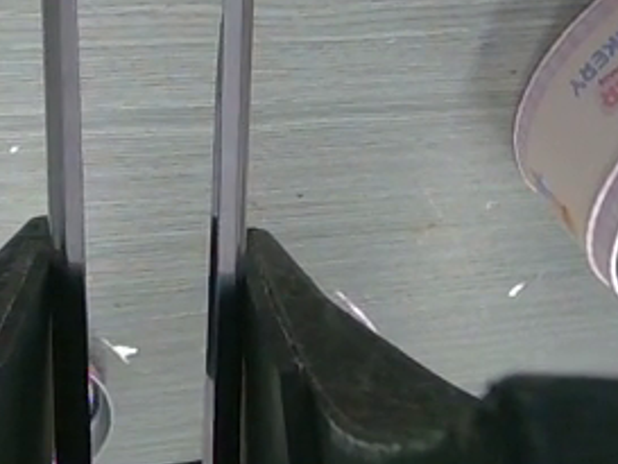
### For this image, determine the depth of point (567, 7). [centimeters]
32.6 cm

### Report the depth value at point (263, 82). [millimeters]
301 mm

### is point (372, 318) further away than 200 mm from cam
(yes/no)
yes

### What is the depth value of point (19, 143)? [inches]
11.2 in

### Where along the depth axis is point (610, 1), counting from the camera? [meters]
0.323 m

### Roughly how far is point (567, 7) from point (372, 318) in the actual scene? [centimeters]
16.8 cm

